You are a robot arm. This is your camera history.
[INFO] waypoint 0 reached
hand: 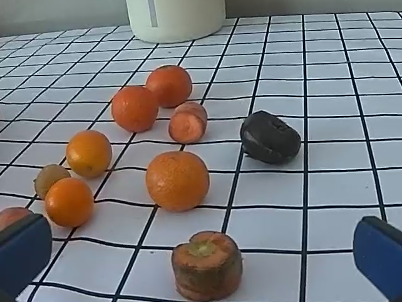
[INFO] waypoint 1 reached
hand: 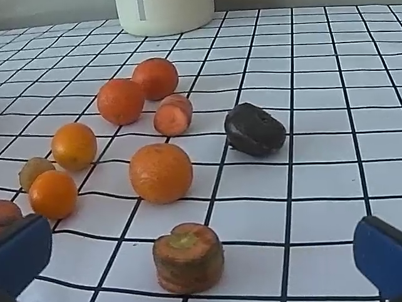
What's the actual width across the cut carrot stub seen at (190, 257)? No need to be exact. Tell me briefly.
It measures about 34 millimeters.
